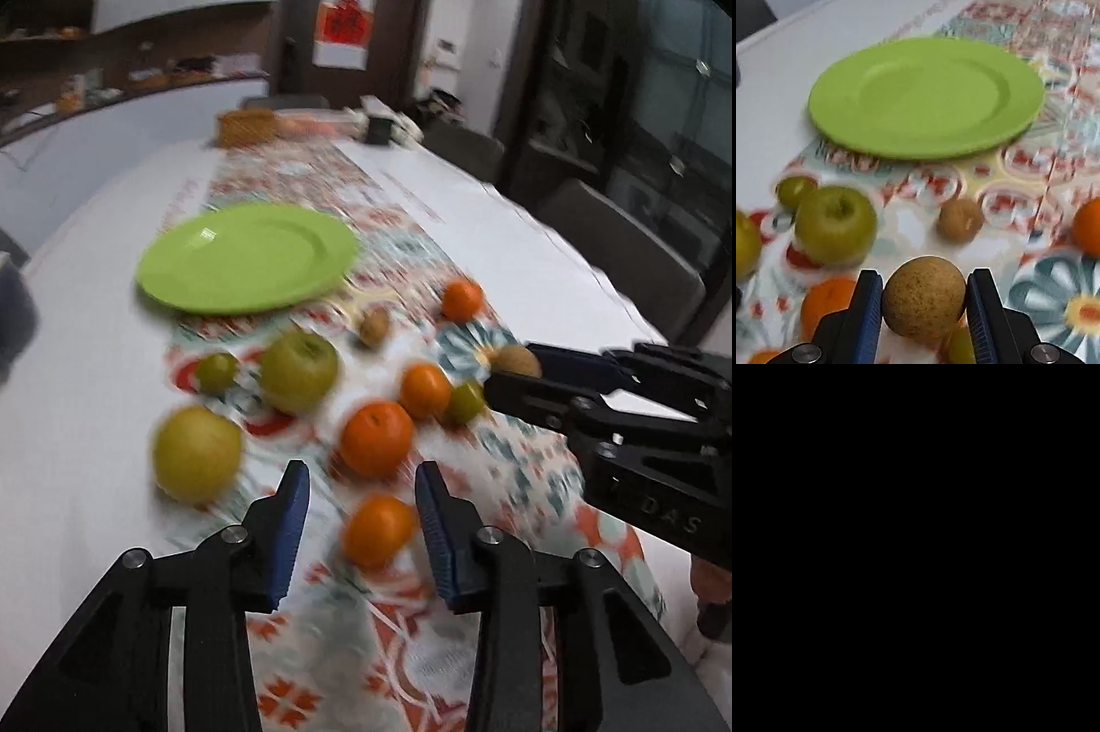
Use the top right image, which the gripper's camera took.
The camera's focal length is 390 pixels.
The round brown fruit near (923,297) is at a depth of 4.2 inches.
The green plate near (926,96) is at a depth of 14.3 inches.
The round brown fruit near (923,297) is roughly 0.9 inches across.
